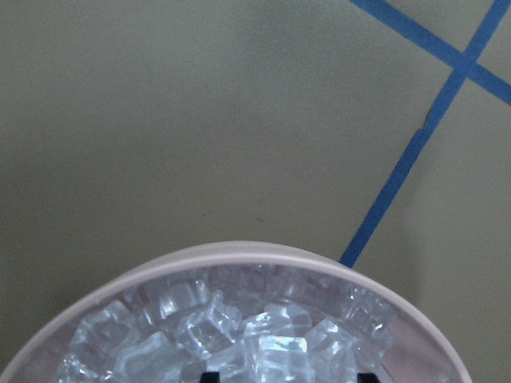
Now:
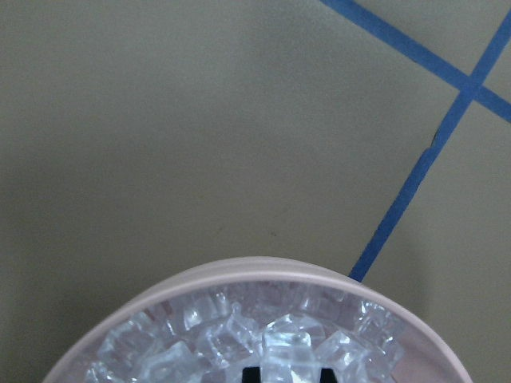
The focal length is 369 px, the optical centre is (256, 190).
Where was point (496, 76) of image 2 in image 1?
[491, 54]
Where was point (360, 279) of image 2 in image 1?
[350, 265]
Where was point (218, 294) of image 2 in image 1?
[197, 281]
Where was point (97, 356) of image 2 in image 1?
[69, 348]
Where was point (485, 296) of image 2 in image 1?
[479, 283]
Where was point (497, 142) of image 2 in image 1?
[492, 123]
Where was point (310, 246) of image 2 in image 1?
[298, 232]
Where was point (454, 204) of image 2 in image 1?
[447, 188]
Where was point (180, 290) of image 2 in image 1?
[151, 273]
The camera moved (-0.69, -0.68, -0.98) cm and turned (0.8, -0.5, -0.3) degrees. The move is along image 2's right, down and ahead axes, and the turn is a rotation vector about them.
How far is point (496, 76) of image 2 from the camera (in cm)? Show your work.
Match in image 1: (491, 54)
Lens distortion: small
With the camera's turn undone = (491, 54) rotated by (-0.8, 0.5, 0.3) degrees = (495, 60)
Disparity in y = 60 - 76 = -16 px
Pixels from centre = 60 - 190 = -130 px
Depth = (focal length * move down - pixels from centre * move ahead) / disparity = (369 * (-0.68) - (-130) * (-0.98)) / (-16) = (-250.92 - 127.4) / (-16) = -378.32 / (-16) = 23.6 cm
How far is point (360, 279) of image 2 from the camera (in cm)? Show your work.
Match in image 1: (350, 265)
Lens distortion: small
With the camera's turn undone = (350, 265) rotated by (-0.8, 0.5, 0.3) degrees = (353, 271)
Disparity in y = 271 - 279 = -8 px, too small to triangulate
Depth by eye ~ 24.4 cm
